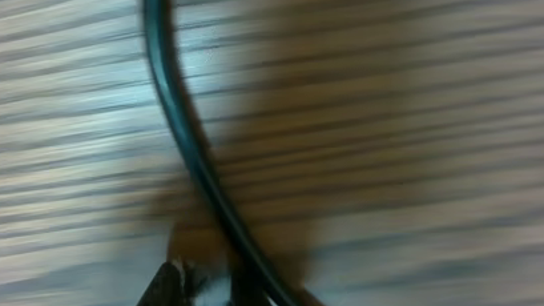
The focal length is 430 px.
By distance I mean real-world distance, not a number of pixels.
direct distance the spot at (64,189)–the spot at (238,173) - 1.6 inches
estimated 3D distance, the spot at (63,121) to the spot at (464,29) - 3.3 inches
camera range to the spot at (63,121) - 3.5 inches
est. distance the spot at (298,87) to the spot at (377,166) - 0.9 inches
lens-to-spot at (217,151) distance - 3.6 inches
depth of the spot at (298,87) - 3.5 inches
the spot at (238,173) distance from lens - 3.7 inches
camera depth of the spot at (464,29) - 3.4 inches
